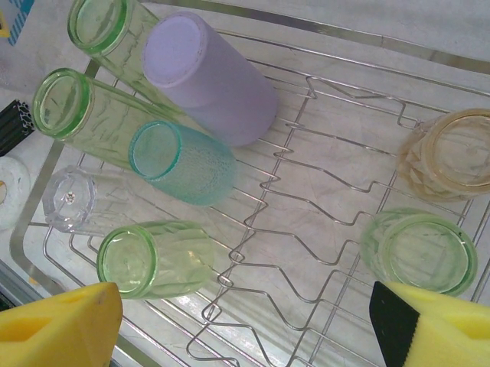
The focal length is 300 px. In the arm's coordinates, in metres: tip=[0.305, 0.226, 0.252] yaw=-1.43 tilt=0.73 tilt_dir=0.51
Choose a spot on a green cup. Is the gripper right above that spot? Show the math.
Green cup: pixel (421, 252)
Where the gripper would land: (316, 261)
Error right in the picture ≈ 0.078 m
Error up in the picture ≈ 0.010 m
Picture right, in the arm's axes = (cos(yaw), sin(yaw)) = (cos(-1.43), sin(-1.43)) = (0.140, -0.990)
Picture up, in the arm's axes = (-sin(yaw), cos(yaw)) = (0.990, 0.140)
Move = error right * picture right + error up * picture up = 0.078 * (0.140, -0.990) + 0.010 * (0.990, 0.140) = (0.021, -0.076) m
Goal = tip + move = (0.305, 0.226) + (0.021, -0.076) = (0.326, 0.150) m
Length of the move = sqrt(0.021^2 + (-0.076)^2) = 0.079 m
Lined up (within 0.02 m)? 0.079 >= 0.02, so no
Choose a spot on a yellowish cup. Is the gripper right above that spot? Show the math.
Yellowish cup: pixel (452, 157)
Where the gripper would land: (316, 261)
Error right in the picture ≈ 0.102 m
Error up in the picture ≈ 0.072 m
Picture right, in the arm's axes = (cos(yaw), sin(yaw)) = (cos(-1.43), sin(-1.43)) = (0.140, -0.990)
Picture up, in the arm's axes = (-sin(yaw), cos(yaw)) = (0.990, 0.140)
Move = error right * picture right + error up * picture up = 0.102 * (0.140, -0.990) + 0.072 * (0.990, 0.140) = (0.086, -0.091) m
Goal = tip + move = (0.305, 0.226) + (0.086, -0.091) = (0.391, 0.135) m
Length of the move = sqrt(0.086^2 + (-0.091)^2) = 0.125 m
Lined up (within 0.02 m)? 0.125 >= 0.02, so no
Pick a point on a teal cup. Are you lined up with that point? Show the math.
Teal cup: pixel (180, 160)
Where the gripper would land: (316, 261)
Error right in the picture ≈ -0.094 m
Error up in the picture ≈ 0.087 m
Picture right, in the arm's axes = (cos(yaw), sin(yaw)) = (cos(-1.43), sin(-1.43)) = (0.140, -0.990)
Picture up, in the arm's axes = (-sin(yaw), cos(yaw)) = (0.990, 0.140)
Move = error right * picture right + error up * picture up = -0.094 * (0.140, -0.990) + 0.087 * (0.990, 0.140) = (0.073, 0.105) m
Goal = tip + move = (0.305, 0.226) + (0.073, 0.105) = (0.378, 0.331) m
Length of the move = sqrt(0.073^2 + 0.105^2) = 0.128 m
Lined up (within 0.02 m)? 0.128 >= 0.02, so no
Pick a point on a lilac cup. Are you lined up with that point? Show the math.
Lilac cup: pixel (210, 76)
Where the gripper would land: (316, 261)
Error right in the picture ≈ -0.055 m
Error up in the picture ≈ 0.141 m
Picture right, in the arm's axes = (cos(yaw), sin(yaw)) = (cos(-1.43), sin(-1.43)) = (0.140, -0.990)
Picture up, in the arm's axes = (-sin(yaw), cos(yaw)) = (0.990, 0.140)
Move = error right * picture right + error up * picture up = -0.055 * (0.140, -0.990) + 0.141 * (0.990, 0.140) = (0.132, 0.074) m
Goal = tip + move = (0.305, 0.226) + (0.132, 0.074) = (0.437, 0.300) m
Length of the move = sqrt(0.132^2 + 0.074^2) = 0.151 m
Lined up (within 0.02 m)? 0.151 >= 0.02, so no
